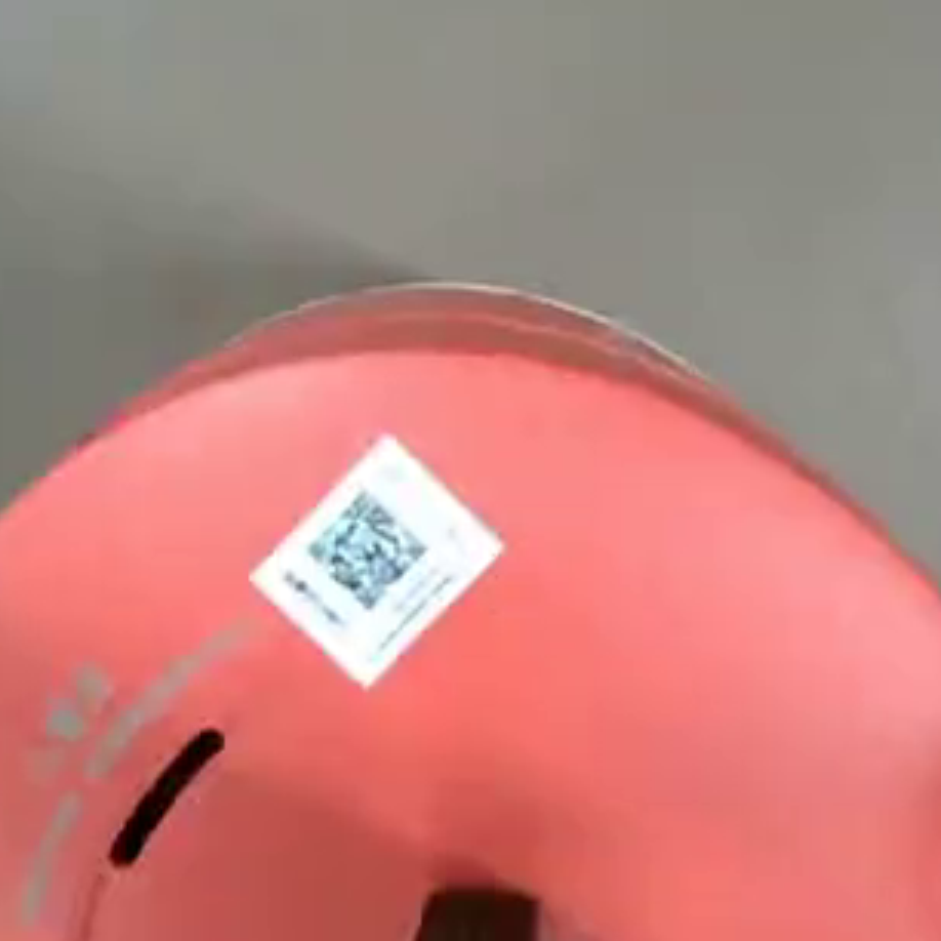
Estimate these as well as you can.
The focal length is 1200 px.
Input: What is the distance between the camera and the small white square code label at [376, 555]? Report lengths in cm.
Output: approximately 14.5 cm
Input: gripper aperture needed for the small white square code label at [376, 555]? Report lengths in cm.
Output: approximately 2.5 cm
